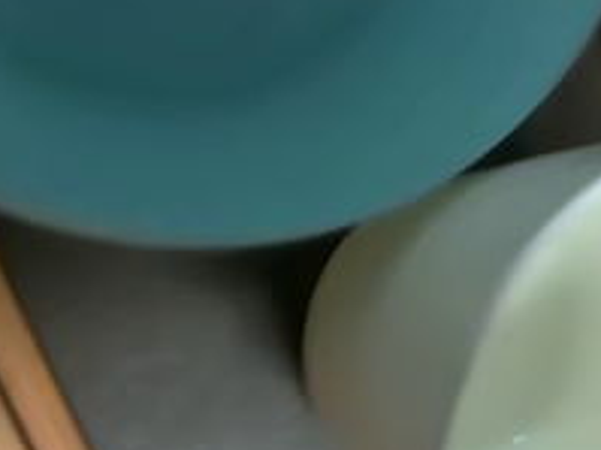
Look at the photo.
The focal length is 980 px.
How far is the point at (131, 391) from where the picture was taken (mm)? No need to be exact. Number only. 167
How much distance lies between the point at (22, 243) and the point at (176, 394), point to point (mm)? No need to be exact. Number only. 35
So how far away from us is the point at (237, 330) in this picture (mm)? No need to be exact. Number only. 170
For the point at (520, 273) and the point at (176, 394), whose distance to the camera is larger? point at (176, 394)
Estimate the distance between the camera and the point at (339, 270). I need it in mm. No need to be exact. Number only. 159
